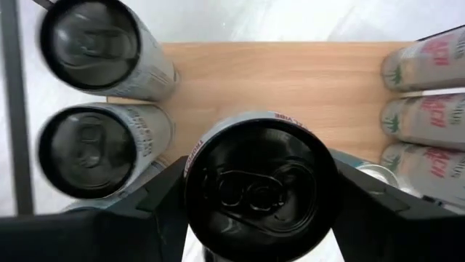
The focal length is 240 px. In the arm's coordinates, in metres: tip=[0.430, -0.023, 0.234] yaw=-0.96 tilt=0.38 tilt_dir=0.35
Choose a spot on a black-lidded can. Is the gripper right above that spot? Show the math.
Black-lidded can: at (262, 199)
Spot straight below the gripper: (255, 171)
Gap right in the image ≈ -0.003 m
Gap up in the image ≈ -0.005 m
Image right, in the arm's axes = (cos(yaw), sin(yaw)) = (cos(-0.96), sin(-0.96)) = (0.574, -0.819)
Image up, in the arm's axes = (-sin(yaw), cos(yaw)) = (0.819, 0.574)
Move = gap right * image right + gap up * image up = -0.003 * (0.574, -0.819) + (-0.005) * (0.819, 0.574) = (-0.006, 0.000) m
Goal = tip + move = (0.430, -0.023) + (-0.006, 0.000) = (0.424, -0.023) m
Length of the move = sqrt((-0.006)^2 + 0.000^2) = 0.006 m
Lined up (within 0.02 m)? 0.006 < 0.02, so yes
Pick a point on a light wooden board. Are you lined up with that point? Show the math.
Light wooden board: at (312, 81)
Spot straight below the gripper: (255, 171)
Gap right in the image ≈ 0.109 m
Gap up in the image ≈ 0.085 m
Image right, in the arm's axes = (cos(yaw), sin(yaw)) = (cos(-0.96), sin(-0.96)) = (0.574, -0.819)
Image up, in the arm's axes = (-sin(yaw), cos(yaw)) = (0.819, 0.574)
Move = gap right * image right + gap up * image up = 0.109 * (0.574, -0.819) + 0.085 * (0.819, 0.574) = (0.132, -0.040) m
Goal = tip + move = (0.430, -0.023) + (0.132, -0.040) = (0.562, -0.063) m
Length of the move = sqrt(0.132^2 + (-0.040)^2) = 0.138 m
Lined up (within 0.02 m)? 0.138 >= 0.02, so no
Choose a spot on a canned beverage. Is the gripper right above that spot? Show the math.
Canned beverage: at (104, 139)
Spot straight below the gripper: (255, 171)
Gap right in the image ≈ -0.079 m
Gap up in the image ≈ 0.014 m
Image right, in the arm's axes = (cos(yaw), sin(yaw)) = (cos(-0.96), sin(-0.96)) = (0.574, -0.819)
Image up, in the arm's axes = (-sin(yaw), cos(yaw)) = (0.819, 0.574)
Move = gap right * image right + gap up * image up = -0.079 * (0.574, -0.819) + 0.014 * (0.819, 0.574) = (-0.034, 0.073) m
Goal = tip + move = (0.430, -0.023) + (-0.034, 0.073) = (0.396, 0.050) m
Length of the move = sqrt((-0.034)^2 + 0.073^2) = 0.081 m
Lined up (within 0.02 m)? 0.081 >= 0.02, so no
